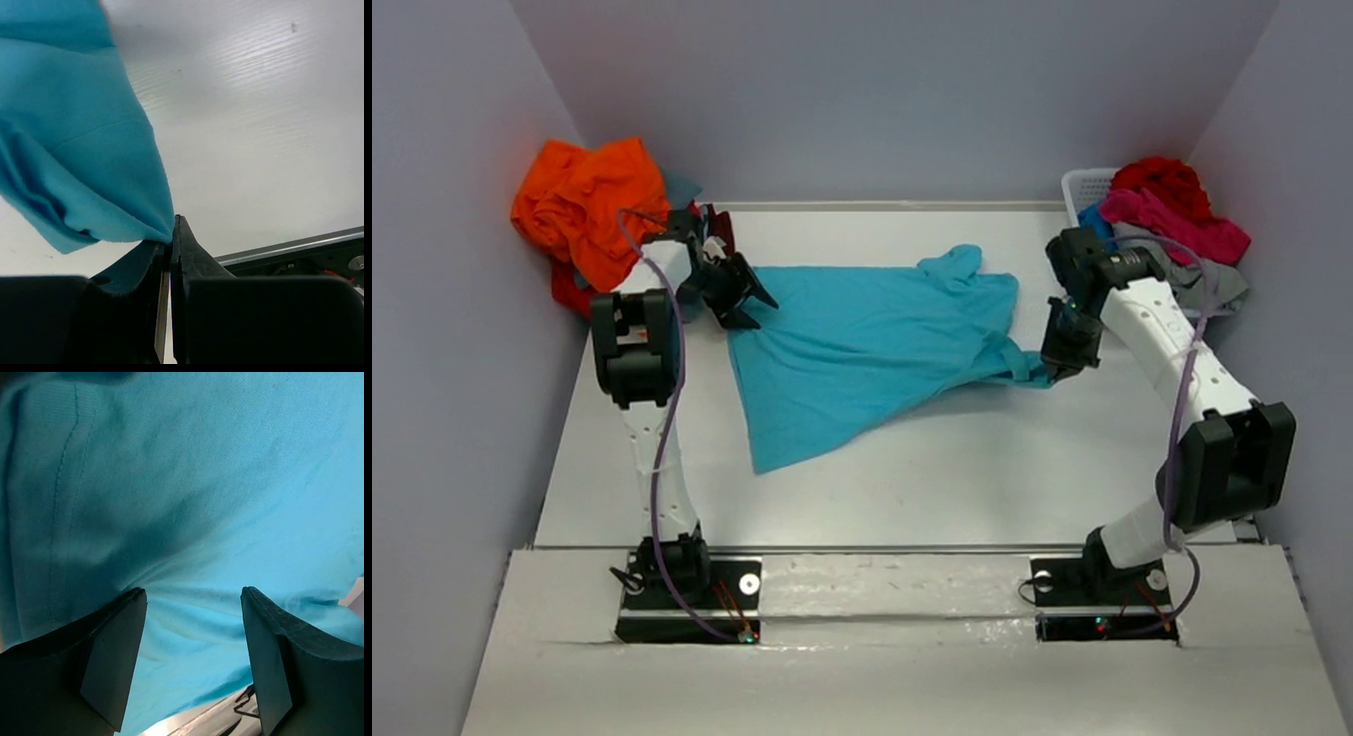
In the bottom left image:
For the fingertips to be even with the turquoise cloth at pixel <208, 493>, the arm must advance 0.028 metres.
